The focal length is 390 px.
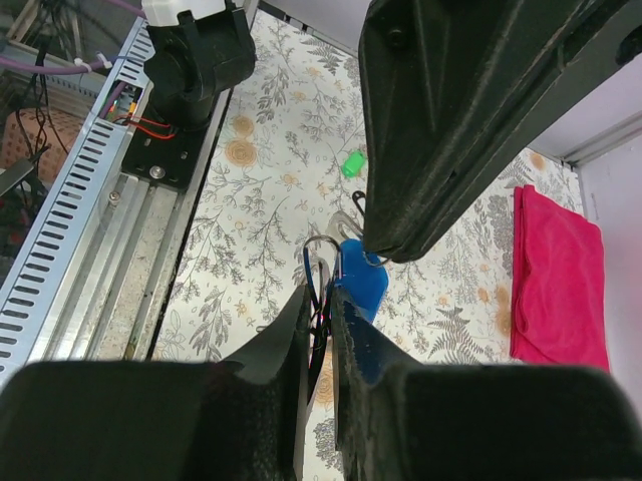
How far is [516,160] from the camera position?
731mm

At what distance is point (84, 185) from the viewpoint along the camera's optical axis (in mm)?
390

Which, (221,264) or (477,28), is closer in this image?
(477,28)

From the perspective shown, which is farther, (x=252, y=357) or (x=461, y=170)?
(x=461, y=170)

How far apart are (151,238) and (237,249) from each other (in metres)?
0.09

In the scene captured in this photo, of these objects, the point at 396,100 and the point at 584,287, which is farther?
the point at 584,287

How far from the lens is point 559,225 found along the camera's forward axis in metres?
0.68

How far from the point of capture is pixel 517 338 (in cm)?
56.7

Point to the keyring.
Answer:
(322, 263)

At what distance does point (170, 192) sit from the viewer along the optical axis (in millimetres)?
427

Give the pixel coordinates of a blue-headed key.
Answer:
[363, 284]

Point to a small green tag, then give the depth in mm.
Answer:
(351,163), 547 mm

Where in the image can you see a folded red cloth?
[557,281]

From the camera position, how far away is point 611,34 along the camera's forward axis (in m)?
0.09

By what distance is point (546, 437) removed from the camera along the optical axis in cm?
3.1

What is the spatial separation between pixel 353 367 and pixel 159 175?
1.314 ft

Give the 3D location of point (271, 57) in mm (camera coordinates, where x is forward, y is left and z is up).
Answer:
(553, 75, 265)

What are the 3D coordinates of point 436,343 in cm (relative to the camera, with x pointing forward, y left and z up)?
(51.4, -14.7, -12.9)

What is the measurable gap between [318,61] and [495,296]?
44.3 cm

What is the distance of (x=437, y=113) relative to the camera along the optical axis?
10.5 centimetres

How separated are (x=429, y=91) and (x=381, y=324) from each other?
408 mm
